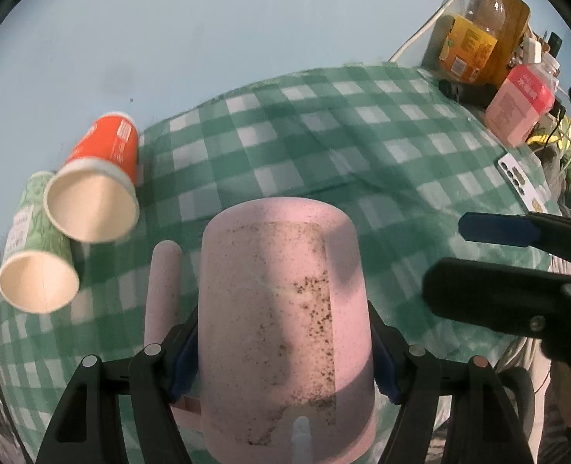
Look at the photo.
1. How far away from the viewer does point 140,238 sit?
about 17.7cm
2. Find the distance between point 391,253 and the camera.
about 17.5cm
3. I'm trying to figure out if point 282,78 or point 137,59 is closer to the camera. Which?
point 137,59
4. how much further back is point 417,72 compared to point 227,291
about 22.0cm
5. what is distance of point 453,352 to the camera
about 14.0cm
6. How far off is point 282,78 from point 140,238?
about 25.2cm
